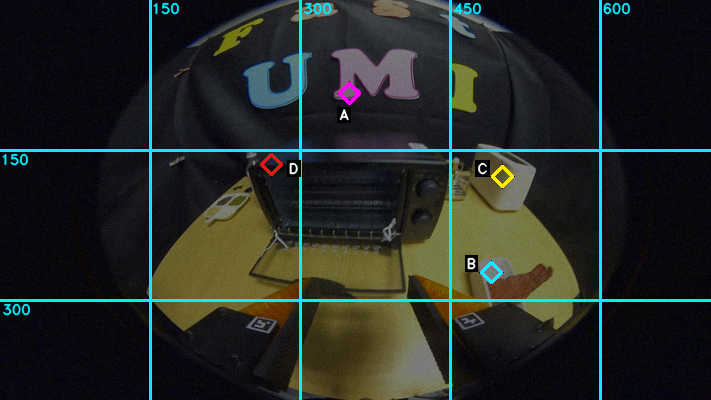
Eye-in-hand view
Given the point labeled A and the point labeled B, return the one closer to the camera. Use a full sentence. Between the point labeled A and the point labeled B, the lens is nearest to the point labeled B.
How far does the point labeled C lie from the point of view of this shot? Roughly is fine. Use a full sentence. The point labeled C appears at a camera distance of 38 cm.
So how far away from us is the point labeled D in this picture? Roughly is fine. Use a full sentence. From where the picture was taken, the point labeled D is about 26 cm away.
